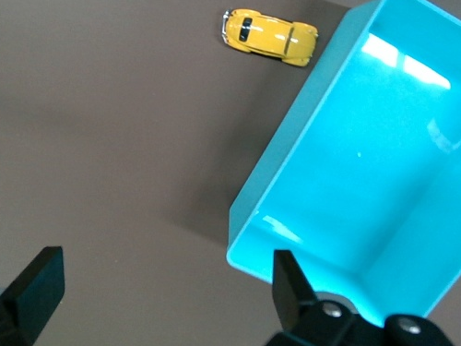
The horizontal direction the car must move in the image to reach the bin at x=414, y=208 is right.
Looking at the image, the bin at x=414, y=208 is positioned relative to the car in this vertical direction: down.
